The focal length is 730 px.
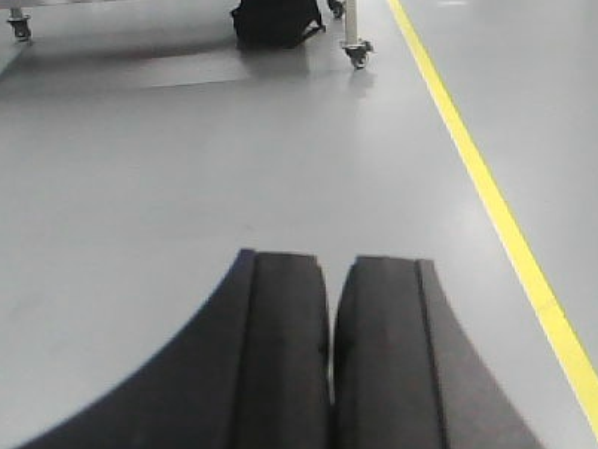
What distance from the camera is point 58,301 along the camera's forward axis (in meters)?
1.627

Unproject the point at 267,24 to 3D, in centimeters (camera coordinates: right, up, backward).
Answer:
(-12.9, 81.3, -293.0)

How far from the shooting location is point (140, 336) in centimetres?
151.3

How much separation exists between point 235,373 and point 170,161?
2100 millimetres

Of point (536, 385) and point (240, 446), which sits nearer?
point (240, 446)

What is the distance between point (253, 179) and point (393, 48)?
112.9 centimetres

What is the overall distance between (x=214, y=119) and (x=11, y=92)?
84.2 cm

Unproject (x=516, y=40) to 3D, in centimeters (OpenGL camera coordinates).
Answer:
(86.8, 72.9, -285.5)

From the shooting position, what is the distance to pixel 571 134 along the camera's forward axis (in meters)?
2.139

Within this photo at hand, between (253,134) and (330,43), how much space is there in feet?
2.837

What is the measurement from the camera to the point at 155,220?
187.9 cm

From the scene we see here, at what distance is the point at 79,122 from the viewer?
7.940 feet

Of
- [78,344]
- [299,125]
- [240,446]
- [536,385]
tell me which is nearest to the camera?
[240,446]

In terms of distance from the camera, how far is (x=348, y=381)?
92 millimetres

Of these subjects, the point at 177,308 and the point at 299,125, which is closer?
the point at 177,308

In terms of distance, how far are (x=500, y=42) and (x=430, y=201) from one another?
1265mm

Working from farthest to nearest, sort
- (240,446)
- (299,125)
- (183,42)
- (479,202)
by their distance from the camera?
(183,42) → (299,125) → (479,202) → (240,446)

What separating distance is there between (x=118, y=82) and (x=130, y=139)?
0.507m

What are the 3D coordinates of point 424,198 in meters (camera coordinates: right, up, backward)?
(0.325, 0.067, -1.891)

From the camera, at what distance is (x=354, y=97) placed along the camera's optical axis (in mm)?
2470

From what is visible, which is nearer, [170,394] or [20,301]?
[170,394]

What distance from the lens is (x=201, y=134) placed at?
7.536 ft

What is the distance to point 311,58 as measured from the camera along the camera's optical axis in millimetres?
2810
